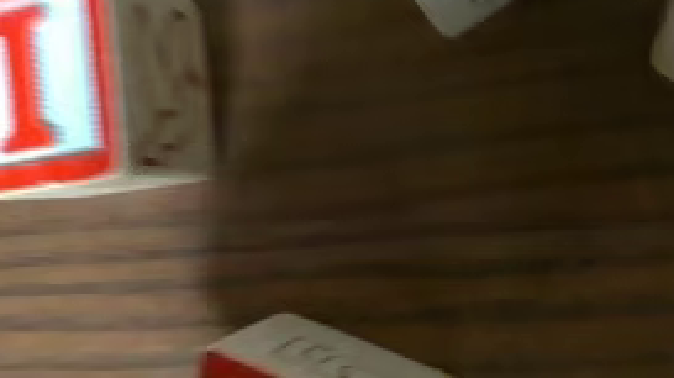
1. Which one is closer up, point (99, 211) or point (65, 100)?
point (65, 100)
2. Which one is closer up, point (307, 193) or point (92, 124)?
point (92, 124)
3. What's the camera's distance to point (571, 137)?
0.116 m
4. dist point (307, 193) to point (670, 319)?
0.055 m
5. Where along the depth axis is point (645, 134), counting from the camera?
0.114 m
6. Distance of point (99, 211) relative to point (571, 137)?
0.077 m
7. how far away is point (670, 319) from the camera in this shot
0.113 m
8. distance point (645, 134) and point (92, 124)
0.075 m
